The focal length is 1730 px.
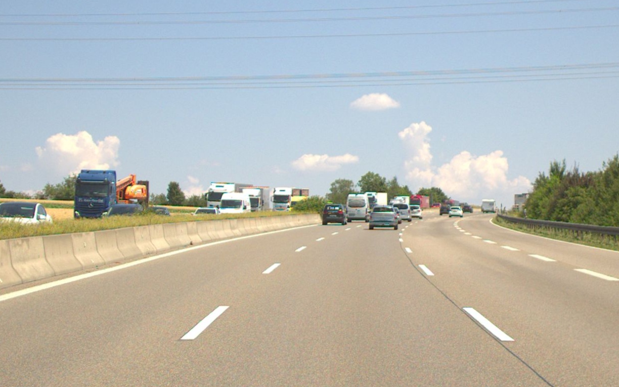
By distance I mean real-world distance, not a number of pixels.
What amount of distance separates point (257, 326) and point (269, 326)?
0.50 feet

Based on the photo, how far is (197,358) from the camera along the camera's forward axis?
17.2m

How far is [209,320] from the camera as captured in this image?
74.1ft

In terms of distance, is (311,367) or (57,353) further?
(57,353)

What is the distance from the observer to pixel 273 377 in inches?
610

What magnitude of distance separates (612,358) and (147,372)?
506 centimetres

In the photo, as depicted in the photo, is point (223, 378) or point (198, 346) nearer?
point (223, 378)

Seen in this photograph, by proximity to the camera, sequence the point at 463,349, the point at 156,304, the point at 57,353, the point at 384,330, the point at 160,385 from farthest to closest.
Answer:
the point at 156,304
the point at 384,330
the point at 463,349
the point at 57,353
the point at 160,385

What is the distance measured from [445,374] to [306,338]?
423 cm

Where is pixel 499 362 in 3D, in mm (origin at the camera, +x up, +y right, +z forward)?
(-1680, 1897, 17281)

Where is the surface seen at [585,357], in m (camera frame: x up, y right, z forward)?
(-1.69, 2.87, 17.93)

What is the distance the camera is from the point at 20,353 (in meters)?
17.8

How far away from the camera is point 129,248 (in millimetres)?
45082

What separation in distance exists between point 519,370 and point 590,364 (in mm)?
1047

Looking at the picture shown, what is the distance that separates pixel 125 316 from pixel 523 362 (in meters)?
7.81

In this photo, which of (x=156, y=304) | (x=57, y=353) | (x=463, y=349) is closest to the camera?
(x=57, y=353)

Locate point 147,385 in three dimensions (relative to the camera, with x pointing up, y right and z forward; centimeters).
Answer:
(-162, -137, 1466)

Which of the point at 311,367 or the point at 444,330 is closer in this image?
the point at 311,367

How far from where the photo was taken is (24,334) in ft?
65.2

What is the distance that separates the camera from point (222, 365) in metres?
16.6

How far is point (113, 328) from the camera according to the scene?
21213 millimetres

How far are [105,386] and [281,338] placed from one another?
5.43 meters

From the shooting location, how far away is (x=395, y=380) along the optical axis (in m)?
15.3
